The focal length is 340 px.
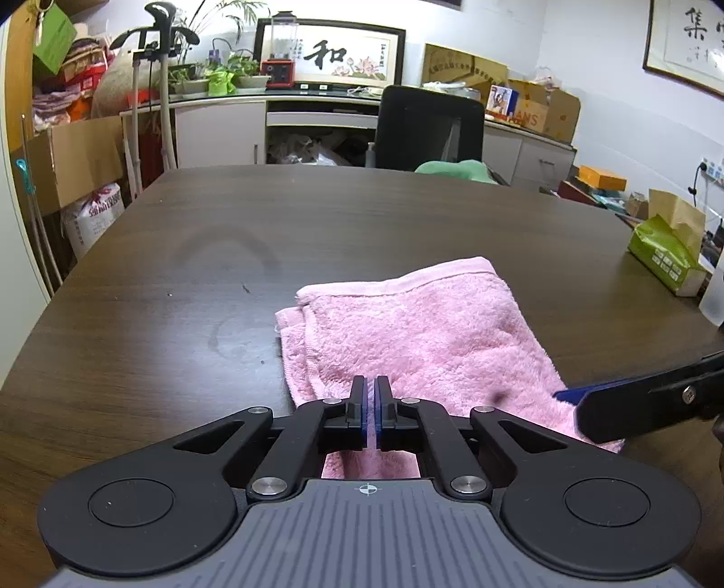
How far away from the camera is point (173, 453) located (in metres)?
0.064

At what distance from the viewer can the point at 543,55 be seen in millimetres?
1641

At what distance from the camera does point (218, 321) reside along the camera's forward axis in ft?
0.727

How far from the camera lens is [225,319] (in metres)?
0.226

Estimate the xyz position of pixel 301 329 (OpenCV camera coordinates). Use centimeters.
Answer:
(-4.4, 1.4, 20.8)

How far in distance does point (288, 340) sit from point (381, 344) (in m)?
0.060

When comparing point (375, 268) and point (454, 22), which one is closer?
point (375, 268)

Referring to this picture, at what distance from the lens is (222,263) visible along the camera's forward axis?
0.279m

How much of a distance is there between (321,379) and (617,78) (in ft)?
6.931

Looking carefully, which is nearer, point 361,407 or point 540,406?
point 361,407

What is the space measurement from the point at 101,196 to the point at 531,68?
2742 millimetres

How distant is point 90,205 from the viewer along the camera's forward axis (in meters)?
1.053

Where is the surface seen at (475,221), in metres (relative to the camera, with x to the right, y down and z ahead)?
(0.139, -0.114, 0.426)

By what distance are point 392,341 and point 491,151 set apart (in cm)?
172.2

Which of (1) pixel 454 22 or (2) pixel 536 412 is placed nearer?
(2) pixel 536 412

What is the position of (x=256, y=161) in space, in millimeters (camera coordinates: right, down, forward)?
(-526, -670, 1391)

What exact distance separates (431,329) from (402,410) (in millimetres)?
99

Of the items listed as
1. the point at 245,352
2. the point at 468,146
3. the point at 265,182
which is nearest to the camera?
the point at 245,352

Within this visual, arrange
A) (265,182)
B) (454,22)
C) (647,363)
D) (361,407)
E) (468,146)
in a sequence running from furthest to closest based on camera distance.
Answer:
1. (454,22)
2. (468,146)
3. (265,182)
4. (647,363)
5. (361,407)

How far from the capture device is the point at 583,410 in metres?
0.170

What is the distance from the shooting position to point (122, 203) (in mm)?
1270

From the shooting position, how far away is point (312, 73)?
1614mm

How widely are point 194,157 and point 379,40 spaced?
4.239ft
